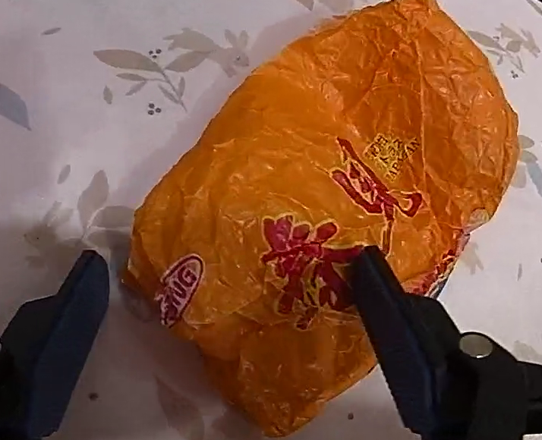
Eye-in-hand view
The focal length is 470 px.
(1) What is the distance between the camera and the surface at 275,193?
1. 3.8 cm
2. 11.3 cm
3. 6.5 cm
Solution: 2.
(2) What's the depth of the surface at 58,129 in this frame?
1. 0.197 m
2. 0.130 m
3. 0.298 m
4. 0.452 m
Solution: 2.
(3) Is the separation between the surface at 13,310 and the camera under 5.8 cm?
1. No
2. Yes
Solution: 1.
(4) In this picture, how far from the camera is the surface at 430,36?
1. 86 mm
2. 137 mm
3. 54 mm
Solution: 2.
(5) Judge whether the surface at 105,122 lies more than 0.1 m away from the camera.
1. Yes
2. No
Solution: 1.
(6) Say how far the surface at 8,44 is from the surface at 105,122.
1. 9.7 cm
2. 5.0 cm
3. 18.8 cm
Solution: 2.
